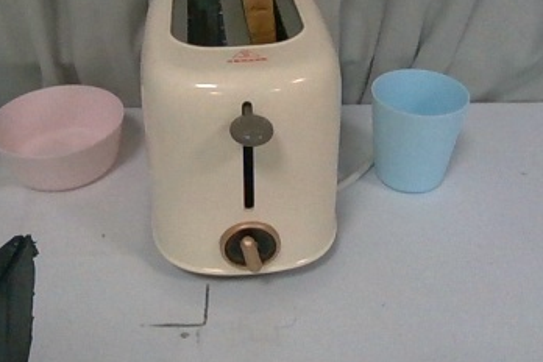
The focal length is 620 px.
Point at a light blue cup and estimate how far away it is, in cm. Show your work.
Position in the image: (439, 99)
Edges: (420, 69), (420, 192)
Size in the image = 192 - 69 = 123 px
Actual size: about 10.3 cm
Depth = focal length * actual size / size in the image = 620 * 10.3 / 123 = 51.9 cm
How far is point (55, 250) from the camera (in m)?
0.46
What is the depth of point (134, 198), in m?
0.51
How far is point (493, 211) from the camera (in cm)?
49.3
